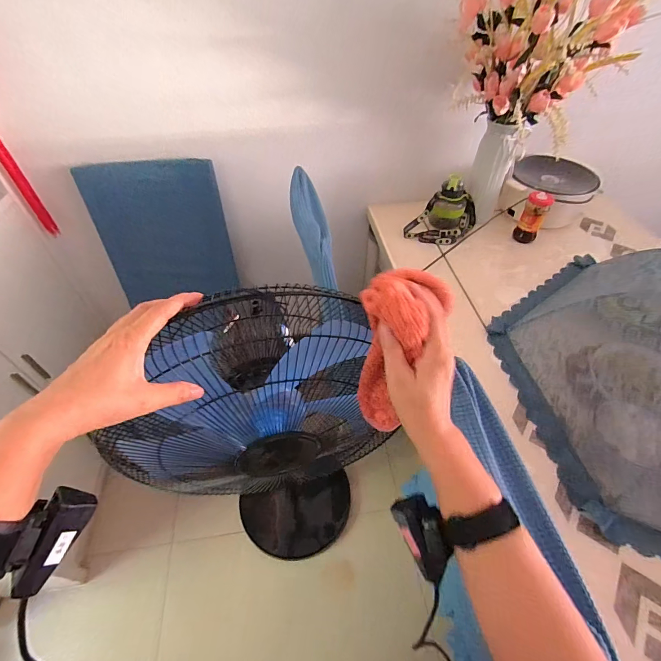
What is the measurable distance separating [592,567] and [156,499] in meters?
1.284

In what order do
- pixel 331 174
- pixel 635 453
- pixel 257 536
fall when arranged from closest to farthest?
pixel 635 453 → pixel 331 174 → pixel 257 536

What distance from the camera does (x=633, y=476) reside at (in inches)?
22.83

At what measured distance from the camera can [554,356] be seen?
73.0cm

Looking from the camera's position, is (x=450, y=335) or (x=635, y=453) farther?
(x=450, y=335)

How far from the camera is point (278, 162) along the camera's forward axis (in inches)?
46.38

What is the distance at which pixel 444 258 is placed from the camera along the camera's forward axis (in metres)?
1.038

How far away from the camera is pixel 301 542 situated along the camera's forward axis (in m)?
1.511

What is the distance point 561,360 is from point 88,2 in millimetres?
1283

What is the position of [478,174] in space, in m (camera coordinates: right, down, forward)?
(0.455, -0.482, 1.102)

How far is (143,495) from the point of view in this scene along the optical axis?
127.6 cm

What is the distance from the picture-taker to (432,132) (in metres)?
1.104

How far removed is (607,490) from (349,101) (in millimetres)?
1143

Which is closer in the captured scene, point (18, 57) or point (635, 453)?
point (635, 453)

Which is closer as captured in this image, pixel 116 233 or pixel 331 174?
pixel 116 233

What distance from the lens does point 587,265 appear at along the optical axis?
40.65 inches

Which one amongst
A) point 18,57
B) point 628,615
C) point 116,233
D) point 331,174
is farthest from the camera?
point 331,174

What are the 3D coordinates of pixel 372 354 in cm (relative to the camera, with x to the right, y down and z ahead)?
(4.3, 2.5, 36.8)

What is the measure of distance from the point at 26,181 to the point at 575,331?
55.13 inches

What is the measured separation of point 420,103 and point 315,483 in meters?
1.478

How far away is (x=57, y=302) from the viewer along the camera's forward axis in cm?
117.0

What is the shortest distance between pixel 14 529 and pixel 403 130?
4.085ft

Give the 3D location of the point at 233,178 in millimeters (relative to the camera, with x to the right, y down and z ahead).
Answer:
(-314, -494, 1162)
